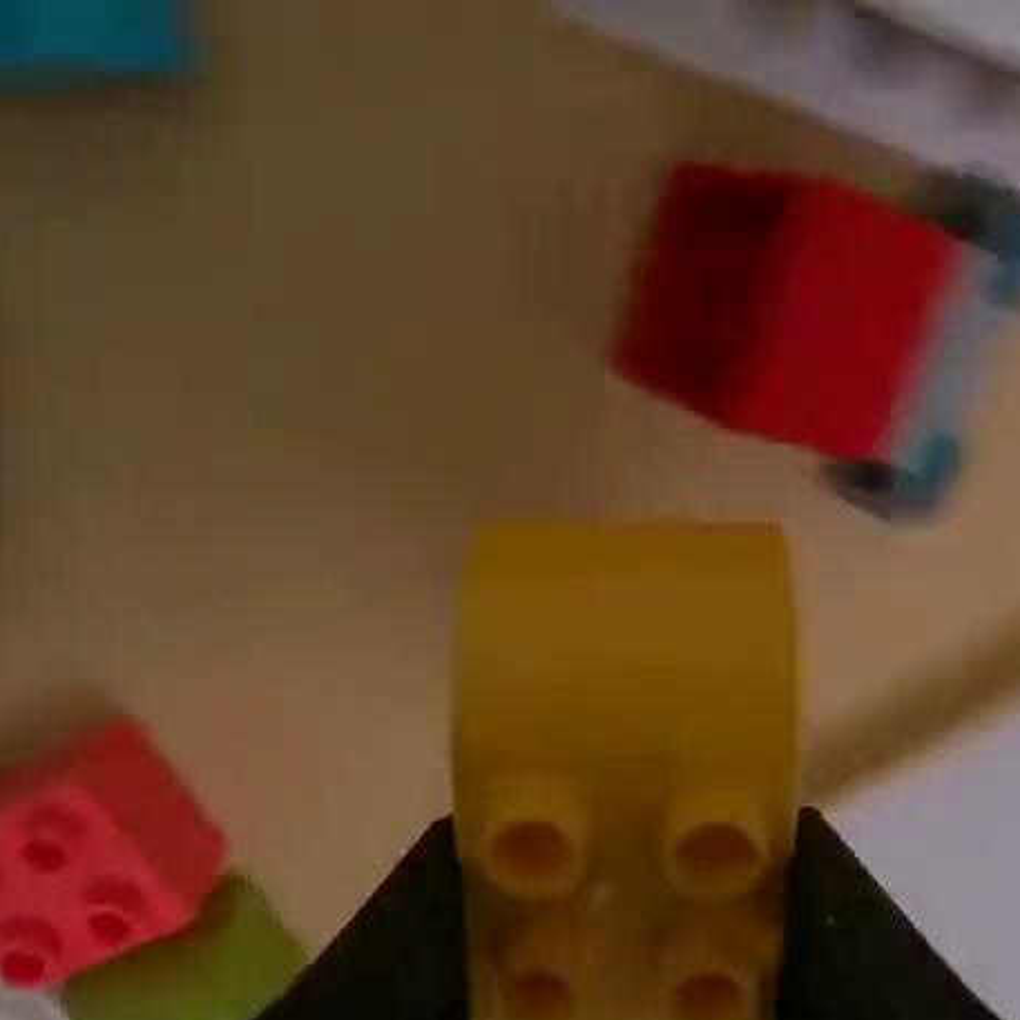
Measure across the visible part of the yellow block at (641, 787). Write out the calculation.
Physical size ≈ 3.2 cm
Edges: (454, 785), (798, 790)
Size in pixels = sqrt((798 - 454)^2 + (790 - 785)^2) = 344 px
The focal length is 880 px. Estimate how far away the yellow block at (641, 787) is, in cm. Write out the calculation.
Distance from the camera = focal length * physical size / size in pixels = 880 * 3.2 / 344 = 8.2 cm
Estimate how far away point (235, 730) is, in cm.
15.3
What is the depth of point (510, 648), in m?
0.083
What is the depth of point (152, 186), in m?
0.123
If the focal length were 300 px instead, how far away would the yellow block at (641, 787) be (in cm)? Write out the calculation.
Distance from the camera = focal length * physical size / size in pixels = 300 * 3.2 / 344 = 2.8 cm
